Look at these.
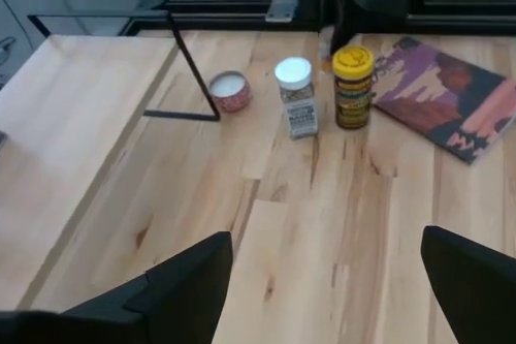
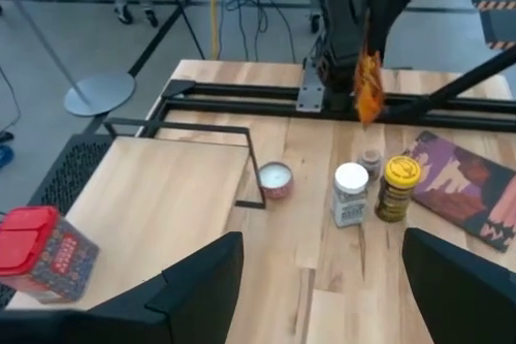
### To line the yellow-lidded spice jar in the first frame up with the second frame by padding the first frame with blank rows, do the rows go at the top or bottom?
top

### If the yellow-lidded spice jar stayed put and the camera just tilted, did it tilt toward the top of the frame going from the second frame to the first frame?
no

